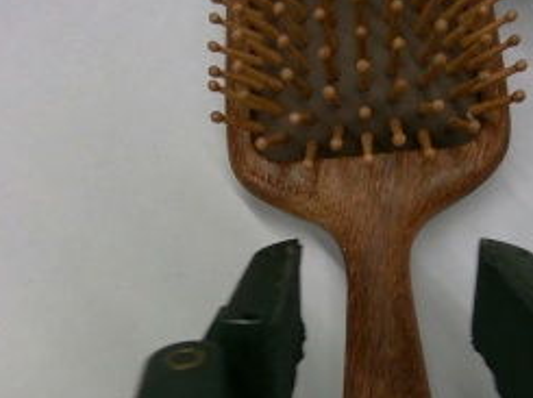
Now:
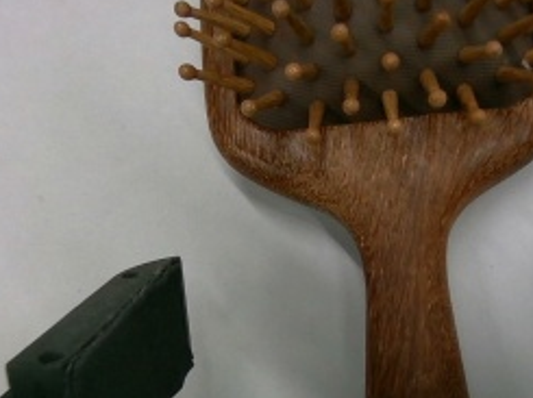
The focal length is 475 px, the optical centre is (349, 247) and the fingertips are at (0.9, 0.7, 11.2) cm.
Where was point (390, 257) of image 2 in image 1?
[365, 258]
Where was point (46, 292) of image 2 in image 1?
[90, 288]
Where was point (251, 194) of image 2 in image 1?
[258, 212]
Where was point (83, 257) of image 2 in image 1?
[122, 260]
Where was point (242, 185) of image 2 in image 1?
[251, 205]
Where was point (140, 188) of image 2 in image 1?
[170, 206]
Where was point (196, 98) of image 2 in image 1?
[219, 137]
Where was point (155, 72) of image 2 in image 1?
[186, 117]
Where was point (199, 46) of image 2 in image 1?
[223, 98]
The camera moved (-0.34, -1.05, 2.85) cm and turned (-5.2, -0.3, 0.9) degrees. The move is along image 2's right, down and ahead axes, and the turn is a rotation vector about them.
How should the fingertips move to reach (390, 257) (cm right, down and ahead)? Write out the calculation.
In image 1: (365, 258)
Lens distortion: small
Corrected for the turn = (365, 258) rotated by (5.2, 0.3, -0.9) degrees = (367, 215)
Parallax in y = 215 − 257 = -42 px
Pixels from centre = 215 − 247 = -32 px
Depth = (focal length × move down − pixels from centre × move ahead) ÷ parallax = (475 × (-1.05) − (-32) × 2.85) ÷ (-42) = (-498.75 − (-91.2)) ÷ (-42) = -407.55 ÷ (-42) = 9.7 cm
Right of the camera = (x − centre x) × depth ÷ focal length = (390 − 349) × 9.7 ÷ 475 = 0.8 cm
Down from the camera = (y − centre y) × depth ÷ focal length = (257 − 247) × 9.7 ÷ 475 = 0.2 cm
Offset = (right, down, depth) − fingertips = (0.8, 0.2, 9.7) − (0.9, 0.7, 11.2) = (-0.1, -0.5, -1.5) cm
Is that point where the fingertips would close? yes
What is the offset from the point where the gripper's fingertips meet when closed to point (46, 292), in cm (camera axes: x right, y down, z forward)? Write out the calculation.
In image 1: (90, 288)
Lens distortion: small
Corrected for the turn = (90, 288) rotated by (5.2, 0.3, -0.9) degrees = (95, 249)
Parallax in x = 95 − 46 = 49 px
Pixels from centre = 95 − 349 = -254 px
Depth = (focal length × move right − pixels from centre × move ahead) ÷ parallax = (475 × (-0.34) − (-254) × 2.85) ÷ 49 = (-161.5 − (-723.9)) ÷ 49 = 562.4 ÷ 49 = 11.5 cm
Right of the camera = (x − centre x) × depth ÷ focal length = (46 − 349) × 11.5 ÷ 475 = -7.3 cm
Down from the camera = (y − centre y) × depth ÷ focal length = (292 − 247) × 11.5 ÷ 475 = 1.1 cm
Offset = (right, down, depth) − fingertips = (-7.3, 1.1, 11.5) − (0.9, 0.7, 11.2) = (-8.2, 0.4, 0.3) cm
Is that point where the fingertips would close? no
